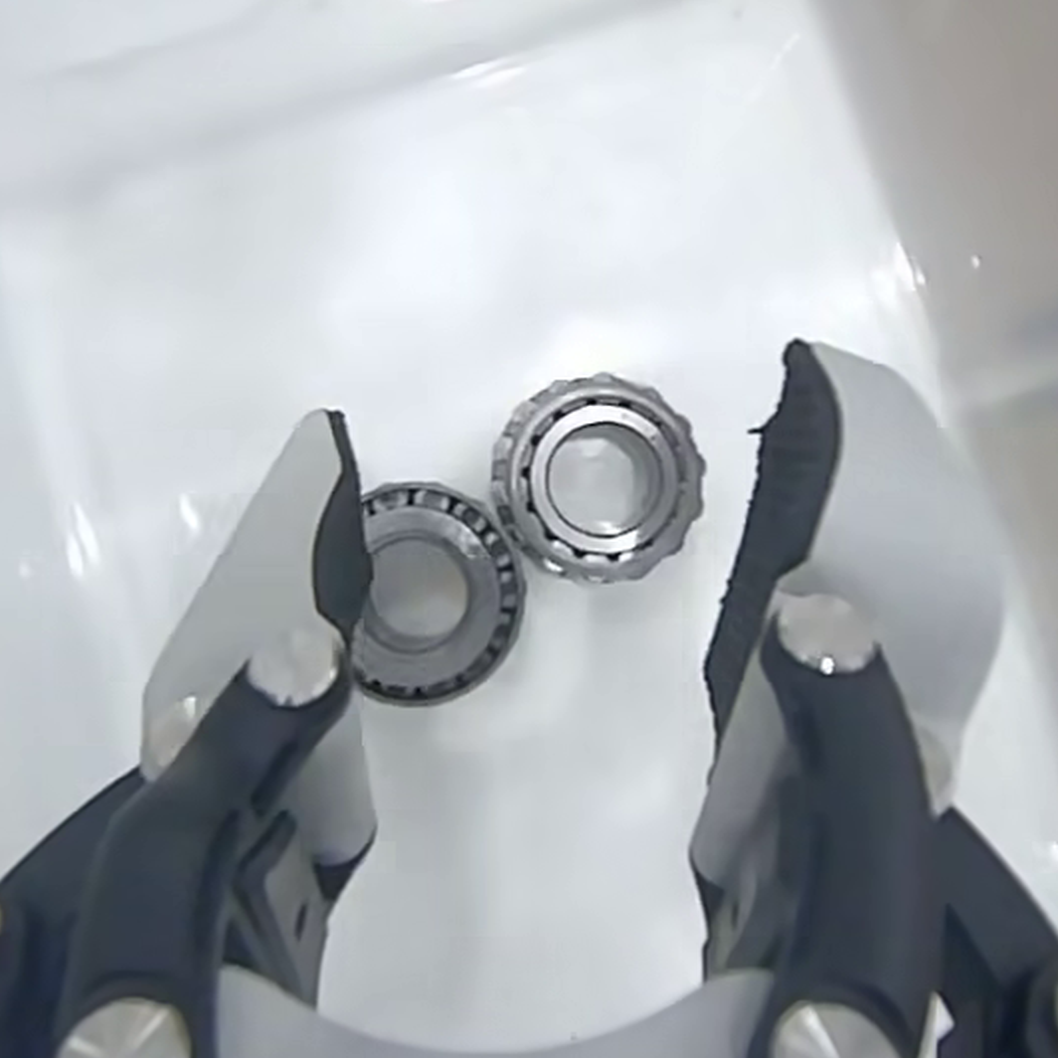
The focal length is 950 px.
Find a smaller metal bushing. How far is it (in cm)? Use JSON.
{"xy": [595, 462], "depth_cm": 16.8}
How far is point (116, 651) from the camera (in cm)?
17.6
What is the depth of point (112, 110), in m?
0.16
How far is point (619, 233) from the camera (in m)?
0.18
